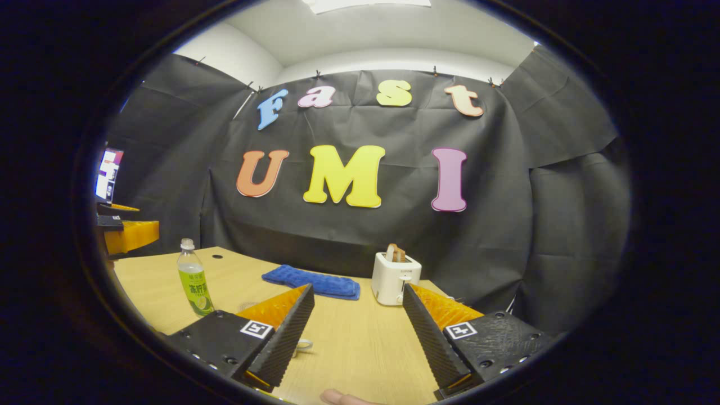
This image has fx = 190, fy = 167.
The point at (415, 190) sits 71.3 cm from the camera.
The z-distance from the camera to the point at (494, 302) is 51.0 cm.
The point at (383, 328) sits 35.4 cm from the camera.
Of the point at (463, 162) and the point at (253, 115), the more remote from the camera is the point at (253, 115).
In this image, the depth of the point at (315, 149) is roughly 82.2 cm.
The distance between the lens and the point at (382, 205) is 74.0 cm.
